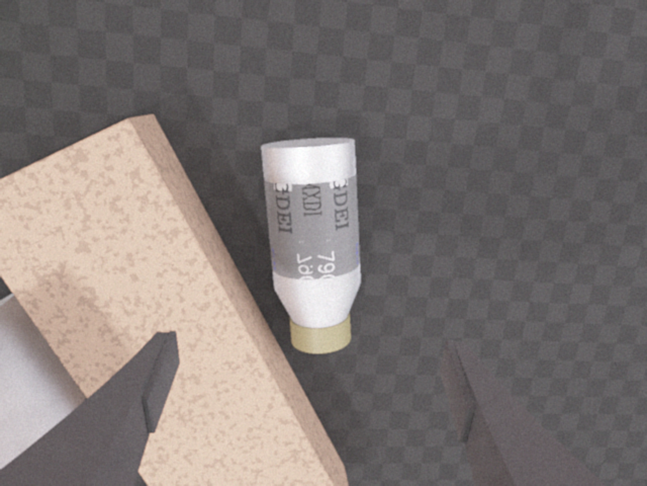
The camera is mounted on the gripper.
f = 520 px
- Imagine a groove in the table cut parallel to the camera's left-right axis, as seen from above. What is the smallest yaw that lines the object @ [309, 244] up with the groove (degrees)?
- 86°
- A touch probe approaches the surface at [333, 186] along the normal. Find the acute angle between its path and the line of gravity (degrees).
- 22°
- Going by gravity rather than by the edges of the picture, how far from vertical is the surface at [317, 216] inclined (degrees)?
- 88°
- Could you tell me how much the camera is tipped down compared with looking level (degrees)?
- 73°
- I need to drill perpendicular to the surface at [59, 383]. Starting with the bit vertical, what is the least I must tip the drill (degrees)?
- 90°
